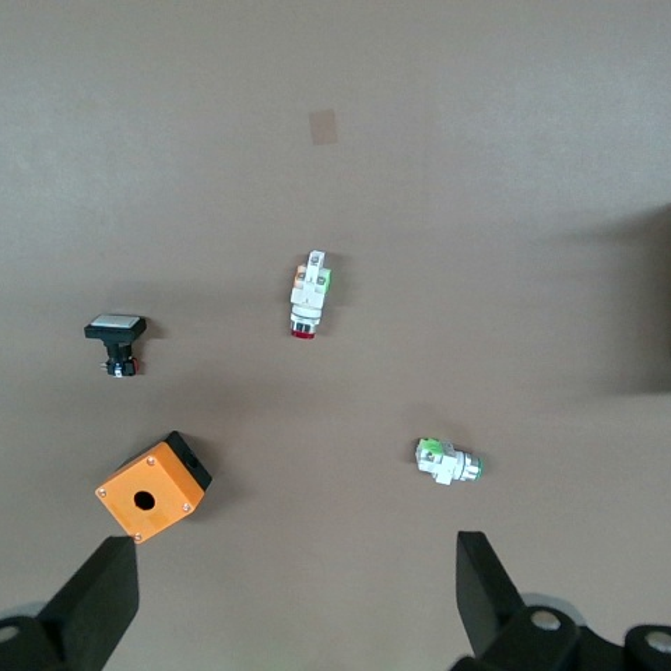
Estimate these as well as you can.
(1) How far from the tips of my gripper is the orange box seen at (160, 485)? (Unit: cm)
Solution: Distance is 40.7 cm.
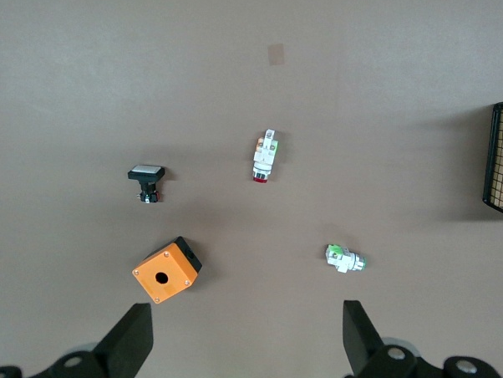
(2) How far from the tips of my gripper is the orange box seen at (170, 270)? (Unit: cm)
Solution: Distance is 39.8 cm.
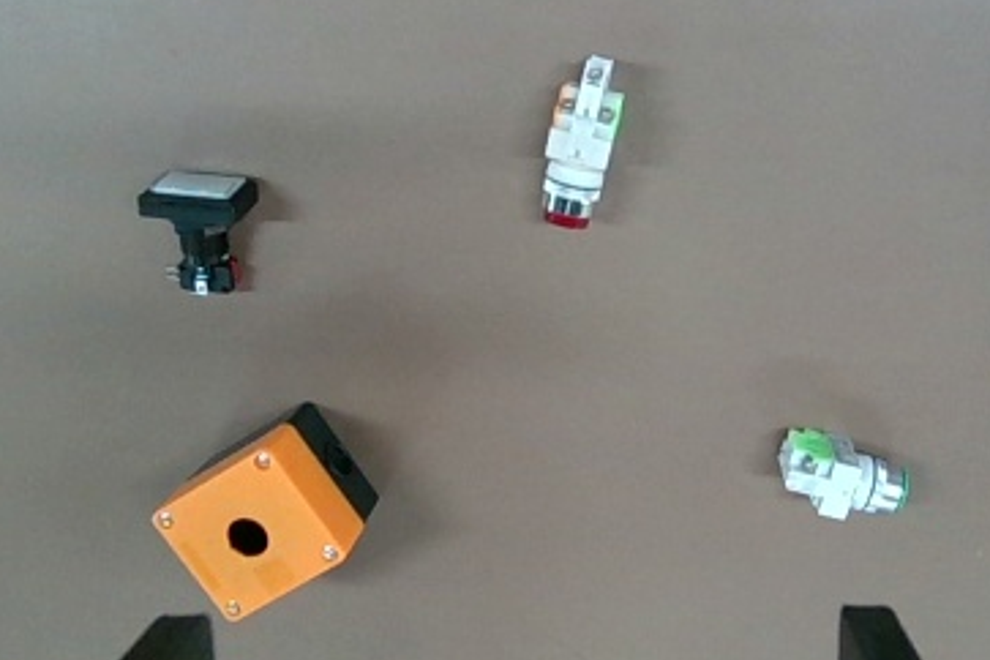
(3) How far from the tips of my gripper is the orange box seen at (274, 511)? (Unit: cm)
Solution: Distance is 40.2 cm.
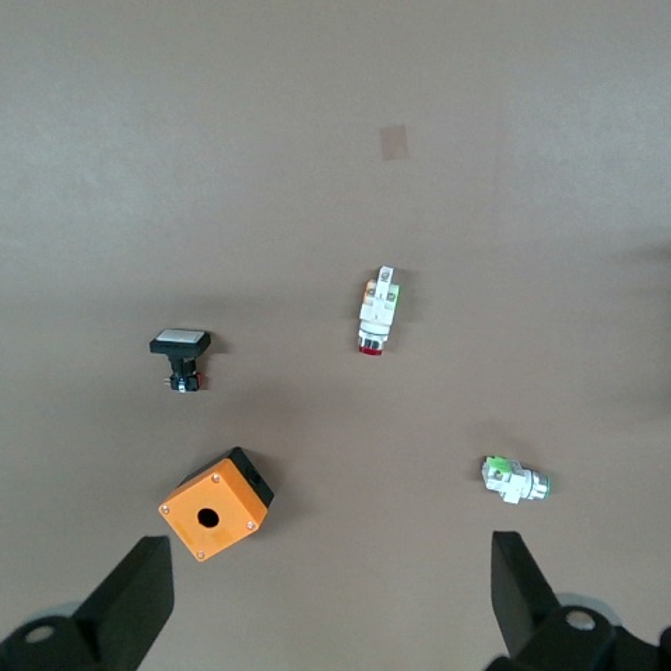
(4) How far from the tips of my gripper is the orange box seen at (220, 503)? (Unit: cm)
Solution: Distance is 39.5 cm.
